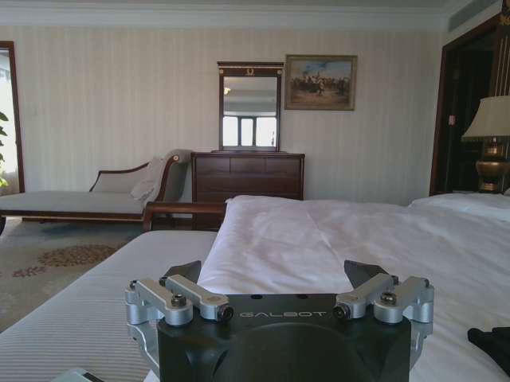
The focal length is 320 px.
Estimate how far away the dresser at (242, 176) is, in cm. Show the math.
True size ≈ 113.8 cm
Endpoints: (192, 176), (303, 176)
Size in pixels = 303 - 192 = 111 px
Depth = focal length * true size / size in pixels = 320 * 113.8 / 111 = 328.1 cm
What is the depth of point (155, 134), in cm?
366.8
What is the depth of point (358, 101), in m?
3.597
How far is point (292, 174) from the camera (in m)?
3.228
